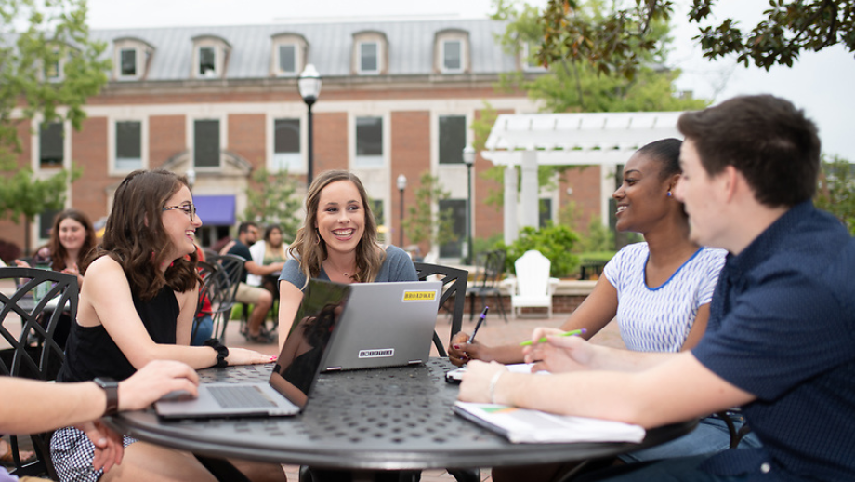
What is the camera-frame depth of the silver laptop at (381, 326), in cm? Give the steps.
Opposite edges: (322, 371), (440, 282)
Physical span parallel to the image plane ≈ 46.2 cm
Apparent span = √((440 − 322)² + (371 − 282)²) = 148 px
Focal length ≈ 720 px
Distance from the camera = focal length × physical span ÷ apparent span = 720 × 46.2 ÷ 148 = 224.8 cm
